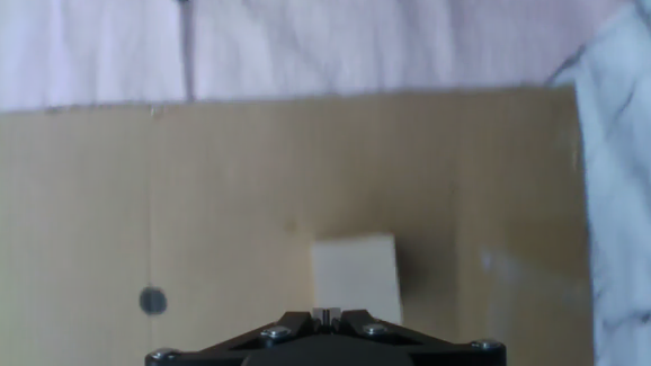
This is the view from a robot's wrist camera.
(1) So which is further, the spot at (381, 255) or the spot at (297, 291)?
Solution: the spot at (297, 291)
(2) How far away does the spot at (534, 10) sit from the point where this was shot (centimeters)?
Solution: 43.0 centimetres
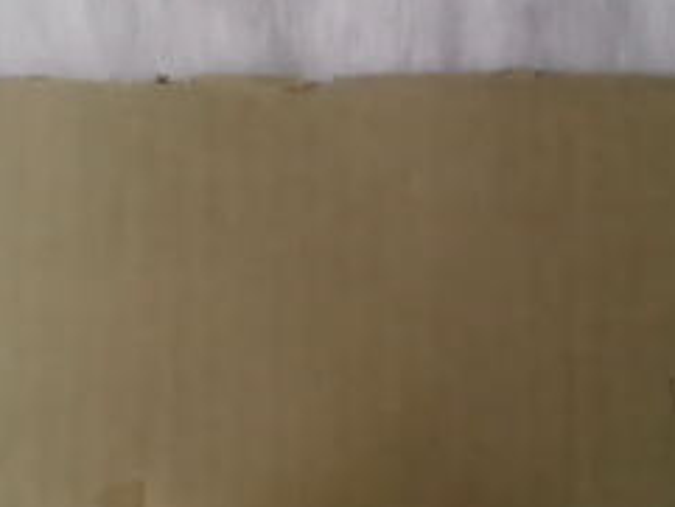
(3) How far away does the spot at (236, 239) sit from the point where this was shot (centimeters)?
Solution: 31.1 centimetres
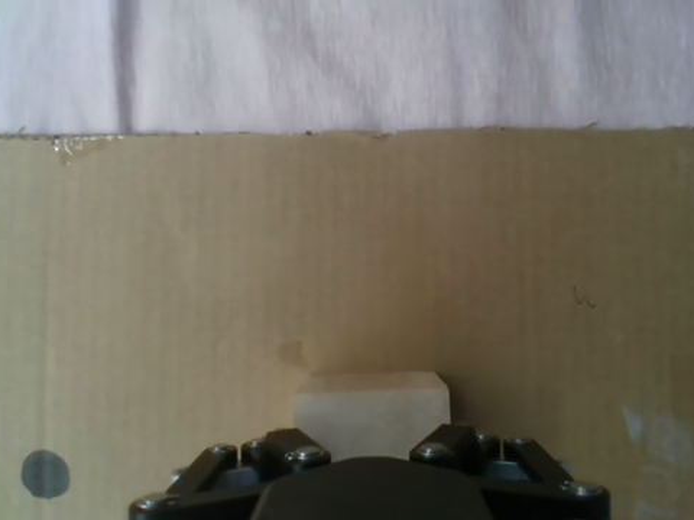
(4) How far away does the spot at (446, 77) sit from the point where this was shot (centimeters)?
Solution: 31.6 centimetres
